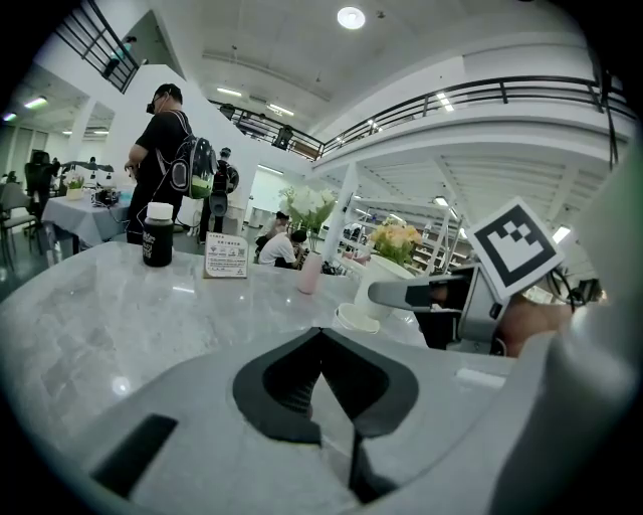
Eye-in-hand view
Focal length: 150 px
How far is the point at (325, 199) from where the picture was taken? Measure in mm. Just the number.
359
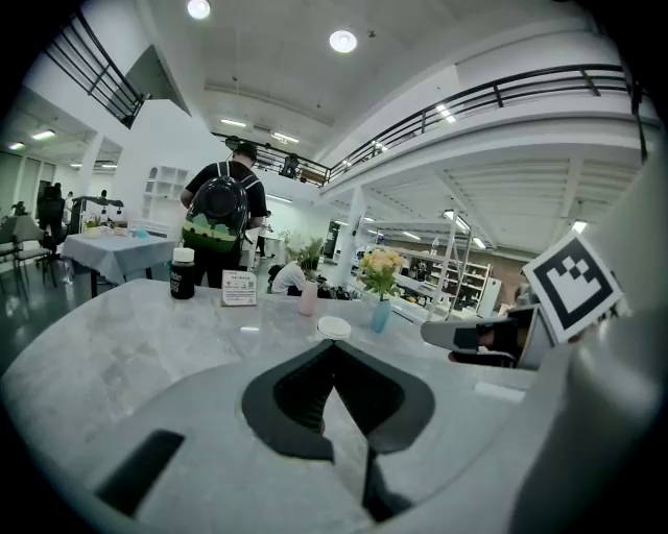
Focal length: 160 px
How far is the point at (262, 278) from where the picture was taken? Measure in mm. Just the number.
2917
